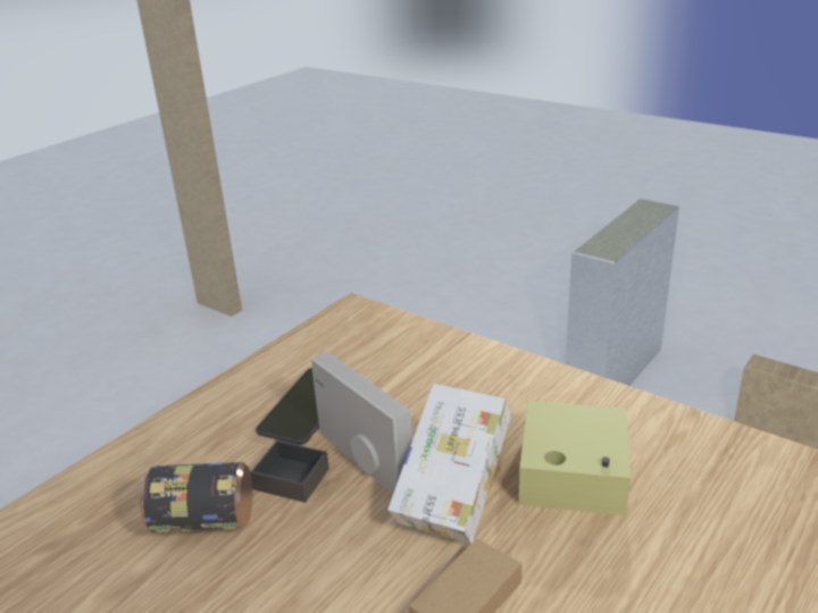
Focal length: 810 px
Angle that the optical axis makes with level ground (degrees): 29 degrees
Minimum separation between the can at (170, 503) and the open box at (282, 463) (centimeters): 1.1 cm
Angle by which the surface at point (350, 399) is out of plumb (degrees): 0 degrees
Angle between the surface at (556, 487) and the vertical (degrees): 0 degrees
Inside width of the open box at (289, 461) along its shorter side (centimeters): 5.9 cm
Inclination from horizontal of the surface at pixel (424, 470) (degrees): 30 degrees
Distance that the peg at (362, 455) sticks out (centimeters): 0.6 cm
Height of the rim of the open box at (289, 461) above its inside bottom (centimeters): 2.6 cm
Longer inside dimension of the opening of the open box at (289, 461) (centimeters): 6.6 cm
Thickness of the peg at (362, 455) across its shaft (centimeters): 5.0 cm
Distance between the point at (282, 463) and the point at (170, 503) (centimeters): 16.7 cm
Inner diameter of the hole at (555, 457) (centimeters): 2.5 cm
